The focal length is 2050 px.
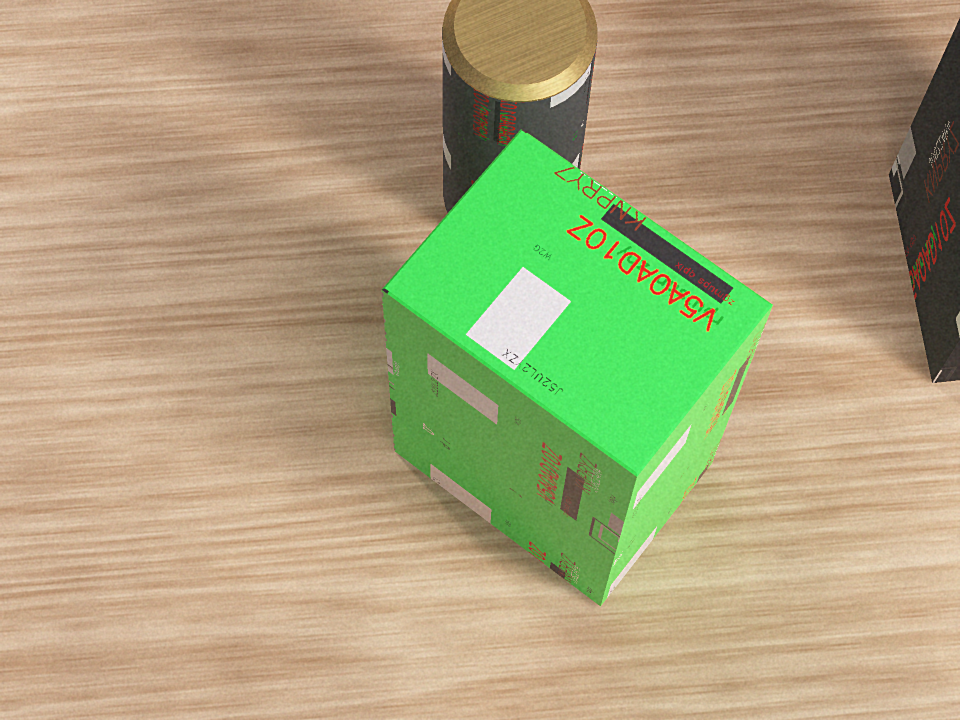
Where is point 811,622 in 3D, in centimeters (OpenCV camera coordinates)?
(12.3, 9.7, 76.0)

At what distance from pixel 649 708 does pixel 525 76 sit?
0.235 m

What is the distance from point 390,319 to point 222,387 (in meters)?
0.157

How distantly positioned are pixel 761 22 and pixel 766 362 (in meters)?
0.151

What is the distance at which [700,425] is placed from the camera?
670 millimetres

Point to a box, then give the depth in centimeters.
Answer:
(564, 363), 62.4 centimeters

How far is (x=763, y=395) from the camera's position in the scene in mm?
792

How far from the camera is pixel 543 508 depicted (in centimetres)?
70.7

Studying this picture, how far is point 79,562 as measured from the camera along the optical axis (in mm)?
764

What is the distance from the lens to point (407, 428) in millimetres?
742

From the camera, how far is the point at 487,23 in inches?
27.38

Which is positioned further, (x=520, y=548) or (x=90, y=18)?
(x=90, y=18)

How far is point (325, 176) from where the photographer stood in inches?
32.38

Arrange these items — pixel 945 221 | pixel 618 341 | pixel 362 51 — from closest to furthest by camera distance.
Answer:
pixel 618 341 → pixel 945 221 → pixel 362 51

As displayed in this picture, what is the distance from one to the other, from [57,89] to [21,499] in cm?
17.4

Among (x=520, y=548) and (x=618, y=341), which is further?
(x=520, y=548)

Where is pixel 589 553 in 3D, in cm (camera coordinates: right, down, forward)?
(3.8, 6.7, 71.3)

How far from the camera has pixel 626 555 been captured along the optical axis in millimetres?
726
